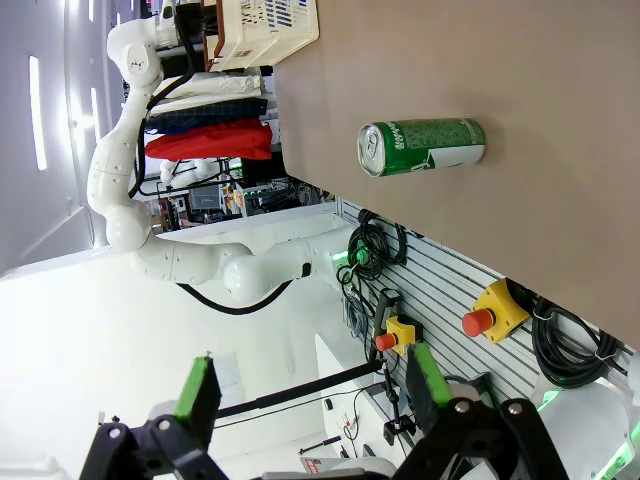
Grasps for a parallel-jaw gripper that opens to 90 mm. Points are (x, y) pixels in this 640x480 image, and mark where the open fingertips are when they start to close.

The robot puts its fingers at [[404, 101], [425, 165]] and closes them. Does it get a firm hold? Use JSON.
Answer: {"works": false, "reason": "slips"}

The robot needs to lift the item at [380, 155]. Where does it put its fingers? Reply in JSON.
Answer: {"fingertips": [[392, 111], [401, 183]]}

